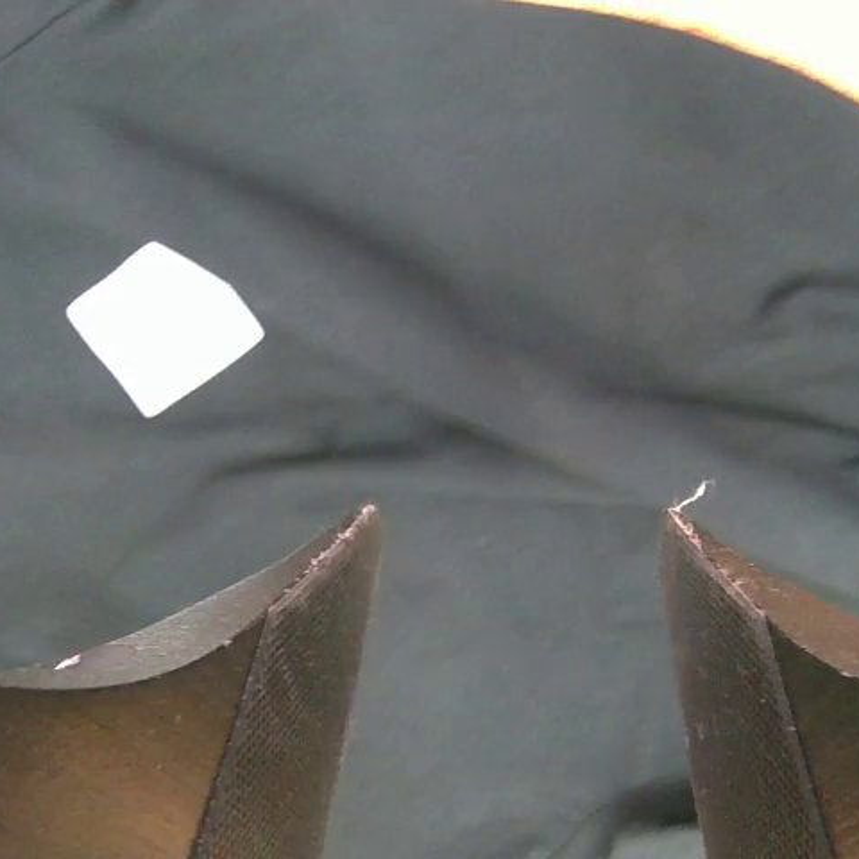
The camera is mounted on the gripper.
What is the depth gap between the gripper fingertips and the smaller white tag located at (161, 321), along the approach direction only, in inches?
Answer:
The remaining forward travel before the fingers are even with the smaller white tag located at (161, 321) is 4.5 inches.
How big is the sideways gap from the hand to the smaller white tag located at (161, 321), and which way, in inches?
Answer:
The sideways correction needed to align the end effector with the smaller white tag located at (161, 321) is 5.2 inches to the left.
State the distance between the gripper fingertips and the black cloth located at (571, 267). In inches, please.
Answer:
Measured at the fingertips, my distance to the black cloth is 5.3 inches.
